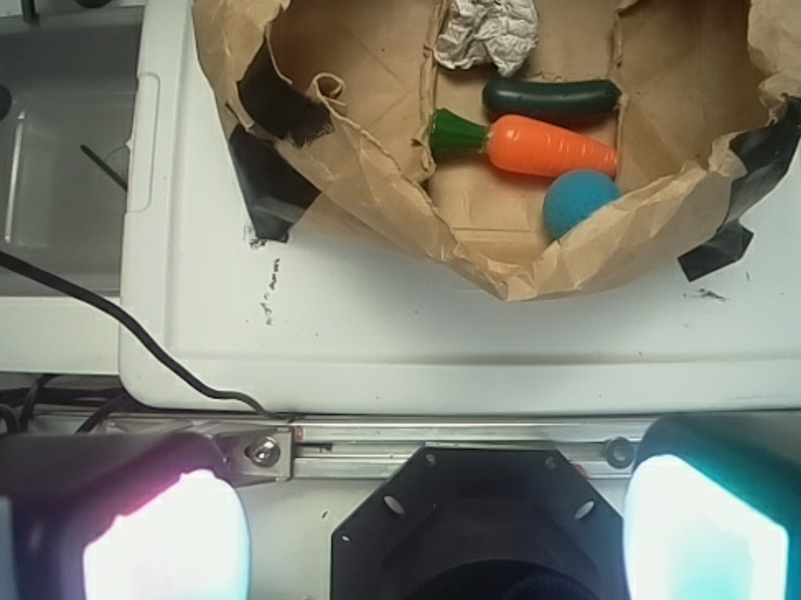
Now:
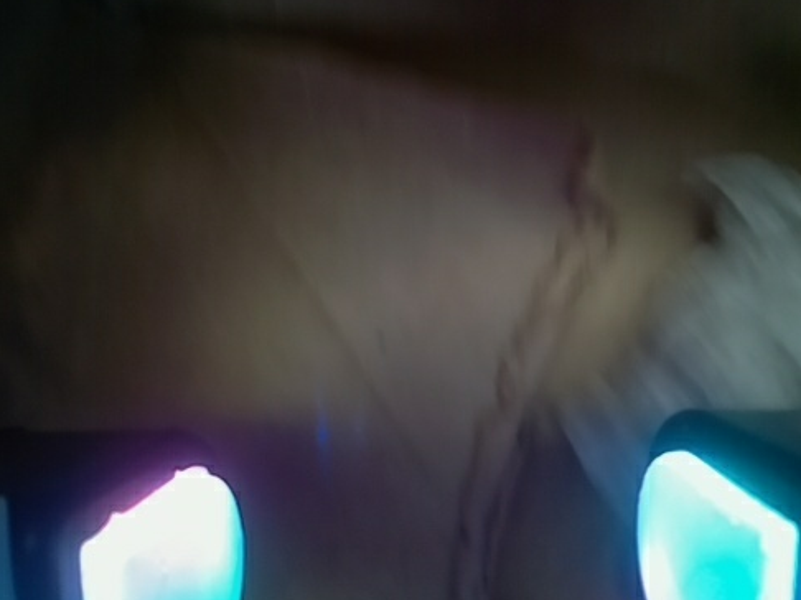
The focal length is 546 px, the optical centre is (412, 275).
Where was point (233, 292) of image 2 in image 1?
[332, 43]
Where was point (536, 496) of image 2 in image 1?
[443, 86]
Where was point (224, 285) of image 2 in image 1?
[329, 42]
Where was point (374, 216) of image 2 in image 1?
[374, 12]
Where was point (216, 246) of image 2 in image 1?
[324, 31]
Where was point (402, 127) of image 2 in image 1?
out of view
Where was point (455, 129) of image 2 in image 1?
out of view
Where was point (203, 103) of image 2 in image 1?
out of view
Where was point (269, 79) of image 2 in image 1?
out of view
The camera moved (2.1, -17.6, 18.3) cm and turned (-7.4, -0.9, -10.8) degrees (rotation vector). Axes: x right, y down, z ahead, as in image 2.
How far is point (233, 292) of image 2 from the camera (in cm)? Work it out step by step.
Same point in image 1: (332, 43)
Lens distortion: small
Without the rotation = (332, 43) rotated by (7.4, 0.9, 10.8) degrees = (390, -56)
Parallax in y = -56 - 292 = -348 px
Pixels from centre = -56 - 275 = -331 px
Depth = (focal length * move down - pixels from centre * move ahead) / parallax = (546 * (-17.6) - (-331) * 18.3) / (-348) = (-9609.6 - (-6057.3)) / (-348) = -3552.3 / (-348) = 10.2 cm
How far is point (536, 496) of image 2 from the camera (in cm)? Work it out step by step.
Same point in image 1: (443, 86)
Lens distortion: small
Without the rotation = (443, 86) rotated by (7.4, 0.9, 10.8) degrees = (497, 14)
Parallax in y = 14 - 496 = -482 px
Pixels from centre = 14 - 275 = -261 px
Depth = (focal length * move down - pixels from centre * move ahead) / parallax = (546 * (-17.6) - (-261) * 18.3) / (-482) = (-9609.6 - (-4776.3)) / (-482) = -4833.3 / (-482) = 10.0 cm
